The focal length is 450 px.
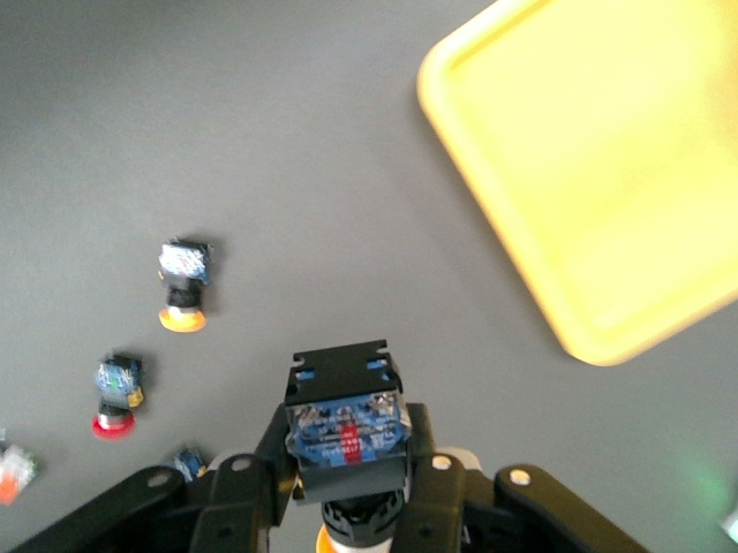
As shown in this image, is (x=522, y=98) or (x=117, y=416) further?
(x=117, y=416)

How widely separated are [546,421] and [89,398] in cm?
49.5

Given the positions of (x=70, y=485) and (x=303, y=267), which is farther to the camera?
(x=70, y=485)

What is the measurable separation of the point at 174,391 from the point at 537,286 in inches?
15.03

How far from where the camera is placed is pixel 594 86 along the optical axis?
37.6 centimetres

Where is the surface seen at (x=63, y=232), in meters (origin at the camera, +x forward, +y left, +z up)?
(0.406, 0.283, 0.042)

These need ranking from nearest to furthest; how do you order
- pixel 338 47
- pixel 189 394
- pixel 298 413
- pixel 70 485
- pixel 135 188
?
1. pixel 298 413
2. pixel 338 47
3. pixel 135 188
4. pixel 189 394
5. pixel 70 485

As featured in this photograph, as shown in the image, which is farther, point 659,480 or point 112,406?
point 659,480

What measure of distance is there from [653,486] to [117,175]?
2.225 feet

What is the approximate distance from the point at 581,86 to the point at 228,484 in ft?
1.320

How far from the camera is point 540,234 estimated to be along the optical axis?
0.418 metres

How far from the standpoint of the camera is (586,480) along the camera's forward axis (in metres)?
0.529

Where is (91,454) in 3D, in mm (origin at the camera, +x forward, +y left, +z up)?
(491, 312, -196)

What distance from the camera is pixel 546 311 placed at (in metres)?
0.427

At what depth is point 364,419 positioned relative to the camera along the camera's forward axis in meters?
0.130

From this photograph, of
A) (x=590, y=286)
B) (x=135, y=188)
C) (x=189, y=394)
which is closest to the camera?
(x=135, y=188)

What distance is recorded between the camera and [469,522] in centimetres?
10.4

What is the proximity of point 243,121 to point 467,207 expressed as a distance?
0.693 feet

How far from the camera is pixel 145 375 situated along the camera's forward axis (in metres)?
0.459

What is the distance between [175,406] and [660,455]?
0.556m

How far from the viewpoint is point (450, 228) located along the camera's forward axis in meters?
0.417

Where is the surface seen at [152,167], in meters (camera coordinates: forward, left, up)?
(0.389, 0.192, 0.097)

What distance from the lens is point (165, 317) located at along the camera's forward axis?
1.386 ft
